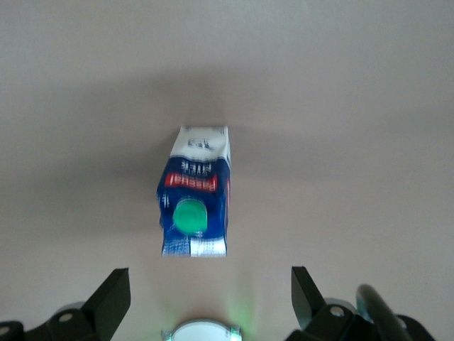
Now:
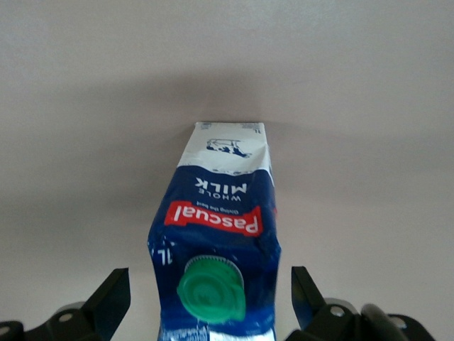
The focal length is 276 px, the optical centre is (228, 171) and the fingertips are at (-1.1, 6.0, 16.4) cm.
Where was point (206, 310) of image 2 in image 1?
[187, 226]
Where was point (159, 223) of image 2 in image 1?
[162, 185]
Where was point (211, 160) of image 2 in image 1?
[190, 151]
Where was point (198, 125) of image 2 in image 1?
[182, 128]
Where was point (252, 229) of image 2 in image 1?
[212, 187]
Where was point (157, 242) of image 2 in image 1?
[161, 193]
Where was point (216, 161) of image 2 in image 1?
[193, 152]
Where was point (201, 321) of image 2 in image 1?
[186, 234]
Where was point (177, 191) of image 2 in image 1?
[170, 169]
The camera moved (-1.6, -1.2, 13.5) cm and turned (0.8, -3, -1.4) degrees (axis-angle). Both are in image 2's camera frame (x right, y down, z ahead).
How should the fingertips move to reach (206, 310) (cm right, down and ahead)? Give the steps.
In image 1: (187, 226)
Lens distortion: small
With the camera's turn undone = (187, 226) rotated by (-0.8, 3, 1.4) degrees = (200, 229)
Parallax in y = 229 − 310 = -81 px
Pixels from centre = 229 − 171 = 58 px
Depth = (focal length × move down − pixels from centre × move ahead) ÷ parallax = (276 × (-1.2) − 58 × 13.5) ÷ (-81) = (-331.2 − 783) ÷ (-81) = -1114.2 ÷ (-81) = 13.8 cm
Right of the camera = (x − centre x) × depth ÷ focal length = (206 − 228) × 13.8 ÷ 276 = -1.1 cm
Down from the camera = (y − centre y) × depth ÷ focal length = (310 − 171) × 13.8 ÷ 276 = 7.0 cm
Offset = (right, down, depth) − fingertips = (-1.1, 7.0, 13.8) − (-1.1, 6.0, 16.4) = (0.0, 1.0, -2.6) cm
Is that point where the fingertips would close? maybe
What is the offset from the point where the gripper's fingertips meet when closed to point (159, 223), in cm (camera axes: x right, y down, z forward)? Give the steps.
In image 1: (162, 185)
Lens distortion: small
With the camera's turn undone = (162, 185) rotated by (-0.8, 3, 1.4) degrees = (177, 187)
Parallax in y = 187 − 223 = -36 px
Pixels from centre = 187 − 171 = 16 px
Depth = (focal length × move down − pixels from centre × move ahead) ÷ parallax = (276 × (-1.2) − 16 × 13.5) ÷ (-36) = (-331.2 − 216) ÷ (-36) = -547.2 ÷ (-36) = 15.2 cm
Right of the camera = (x − centre x) × depth ÷ focal length = (159 − 228) × 15.2 ÷ 276 = -3.8 cm
Down from the camera = (y − centre y) × depth ÷ focal length = (223 − 171) × 15.2 ÷ 276 = 2.9 cm
Offset = (right, down, depth) − fingertips = (-3.8, 2.9, 15.2) − (-1.1, 6.0, 16.4) = (-2.7, -3.1, -1.2) cm
Is that point where the fingertips would close? no
